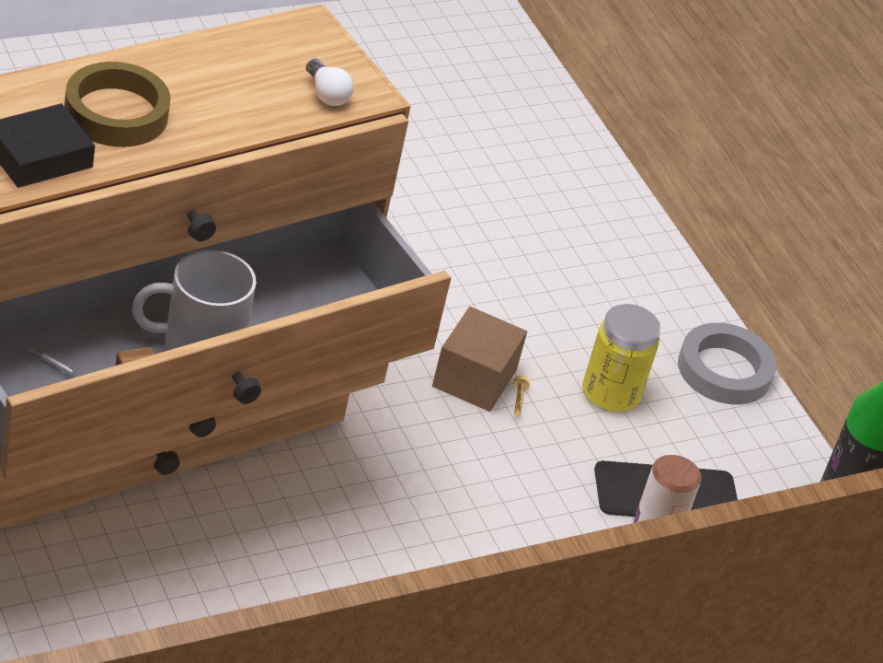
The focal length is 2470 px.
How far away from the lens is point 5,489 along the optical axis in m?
2.407

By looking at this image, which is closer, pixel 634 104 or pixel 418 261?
pixel 418 261

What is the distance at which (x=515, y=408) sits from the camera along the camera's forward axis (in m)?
2.792

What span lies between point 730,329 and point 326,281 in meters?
0.596

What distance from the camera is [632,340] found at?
2757mm

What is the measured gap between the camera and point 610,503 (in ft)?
8.910

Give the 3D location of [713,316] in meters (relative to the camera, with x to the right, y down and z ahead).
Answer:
(0.328, -0.018, 2.986)

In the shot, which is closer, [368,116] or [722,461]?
[368,116]

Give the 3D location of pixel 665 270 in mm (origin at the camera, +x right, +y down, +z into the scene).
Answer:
(275, -75, 3033)

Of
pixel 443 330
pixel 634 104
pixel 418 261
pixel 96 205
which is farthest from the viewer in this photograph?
pixel 634 104

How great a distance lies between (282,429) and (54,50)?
716 mm

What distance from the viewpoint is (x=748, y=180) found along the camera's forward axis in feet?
13.927

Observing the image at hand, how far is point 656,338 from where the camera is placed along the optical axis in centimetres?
276.9

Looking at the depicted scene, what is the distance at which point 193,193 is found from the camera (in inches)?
92.45

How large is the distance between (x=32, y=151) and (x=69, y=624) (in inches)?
19.84

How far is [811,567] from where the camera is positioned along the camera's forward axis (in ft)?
6.990

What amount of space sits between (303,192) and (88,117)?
0.238 meters
